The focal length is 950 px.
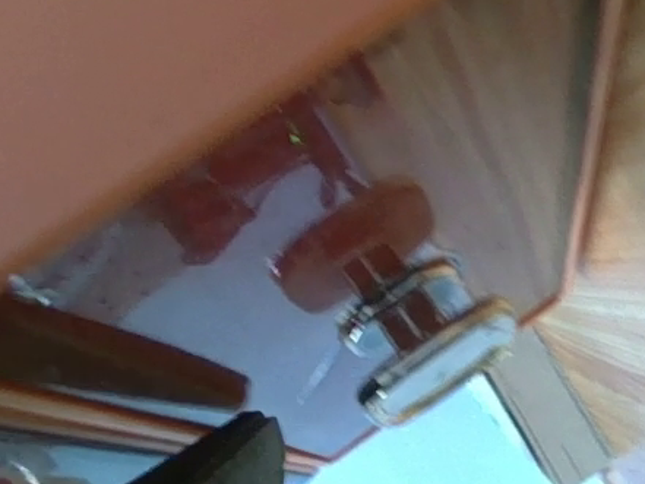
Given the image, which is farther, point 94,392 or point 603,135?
point 603,135

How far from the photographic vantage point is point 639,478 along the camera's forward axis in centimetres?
35.6

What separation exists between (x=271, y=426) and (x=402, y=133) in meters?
0.066

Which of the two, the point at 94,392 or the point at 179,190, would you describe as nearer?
the point at 179,190

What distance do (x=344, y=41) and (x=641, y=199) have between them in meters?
0.080

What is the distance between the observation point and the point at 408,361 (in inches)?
5.38

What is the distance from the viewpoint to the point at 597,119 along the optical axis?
13.1 cm

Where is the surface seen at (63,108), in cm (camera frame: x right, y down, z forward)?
(-2.0, -1.0, 7.9)

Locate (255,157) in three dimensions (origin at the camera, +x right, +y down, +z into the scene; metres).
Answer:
(-0.005, -0.007, 0.086)

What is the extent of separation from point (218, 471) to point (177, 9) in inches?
2.47

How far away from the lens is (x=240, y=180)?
8.8cm

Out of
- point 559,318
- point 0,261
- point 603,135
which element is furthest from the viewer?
point 559,318

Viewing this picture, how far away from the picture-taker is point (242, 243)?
99mm

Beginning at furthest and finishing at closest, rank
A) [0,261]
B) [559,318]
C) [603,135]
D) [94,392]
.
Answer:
[559,318]
[603,135]
[94,392]
[0,261]

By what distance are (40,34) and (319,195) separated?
0.104 ft

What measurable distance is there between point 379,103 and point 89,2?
0.086 feet

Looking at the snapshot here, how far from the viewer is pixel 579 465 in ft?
1.257

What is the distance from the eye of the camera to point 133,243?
0.086 m

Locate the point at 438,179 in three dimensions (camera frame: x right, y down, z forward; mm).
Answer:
(14, -8, 115)

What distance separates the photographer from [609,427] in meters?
0.346

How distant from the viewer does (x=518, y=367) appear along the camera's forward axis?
37.3 cm

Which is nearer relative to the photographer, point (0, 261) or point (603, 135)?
point (0, 261)

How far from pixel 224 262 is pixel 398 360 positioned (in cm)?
4.5
